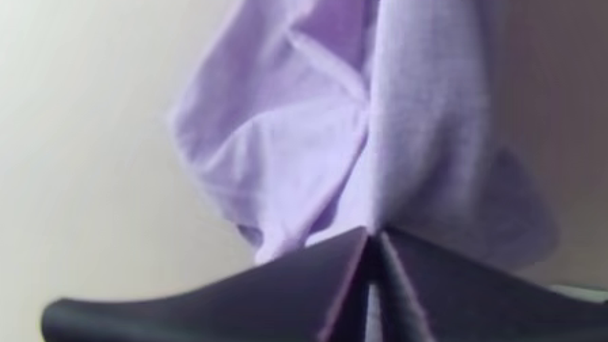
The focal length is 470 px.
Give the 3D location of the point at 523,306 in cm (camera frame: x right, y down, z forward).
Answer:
(2.7, 1.8, 5.3)

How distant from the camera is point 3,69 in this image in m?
0.360

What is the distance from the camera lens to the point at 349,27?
25.9cm

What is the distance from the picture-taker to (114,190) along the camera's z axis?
0.327m

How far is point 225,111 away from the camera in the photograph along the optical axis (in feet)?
0.961

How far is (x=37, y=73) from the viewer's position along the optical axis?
0.347 meters

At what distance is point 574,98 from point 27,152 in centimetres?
41.5

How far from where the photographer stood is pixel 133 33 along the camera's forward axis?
0.318 meters

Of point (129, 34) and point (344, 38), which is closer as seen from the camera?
point (344, 38)

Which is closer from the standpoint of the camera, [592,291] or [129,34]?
[592,291]

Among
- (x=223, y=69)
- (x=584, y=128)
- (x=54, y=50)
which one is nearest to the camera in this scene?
(x=584, y=128)

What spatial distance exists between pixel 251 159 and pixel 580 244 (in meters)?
0.209

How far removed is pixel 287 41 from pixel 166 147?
0.365 ft

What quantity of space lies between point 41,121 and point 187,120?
15.2 cm

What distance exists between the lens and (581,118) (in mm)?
243

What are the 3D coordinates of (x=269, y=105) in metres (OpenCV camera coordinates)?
(-0.021, -0.040, 0.285)

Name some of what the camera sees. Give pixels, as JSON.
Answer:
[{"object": "shirt", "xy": [433, 11]}]

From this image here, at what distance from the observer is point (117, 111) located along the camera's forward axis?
324 mm
